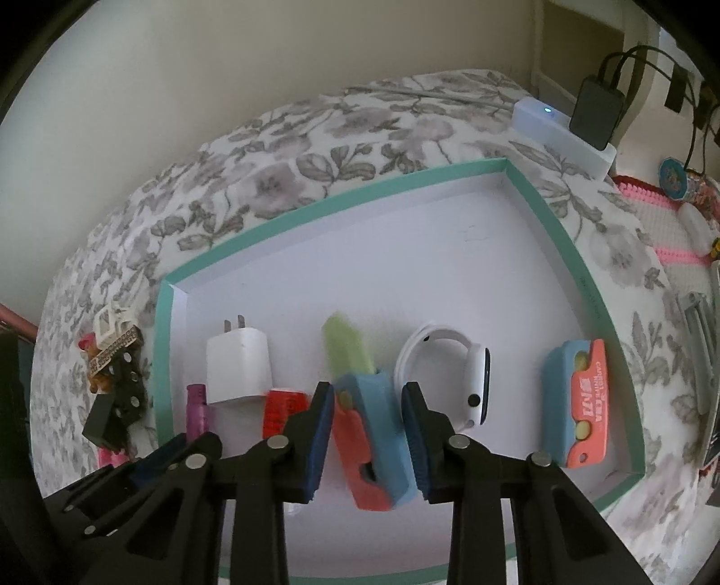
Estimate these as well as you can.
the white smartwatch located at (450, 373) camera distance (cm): 14.9
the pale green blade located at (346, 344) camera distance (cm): 13.9
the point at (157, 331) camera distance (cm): 17.2
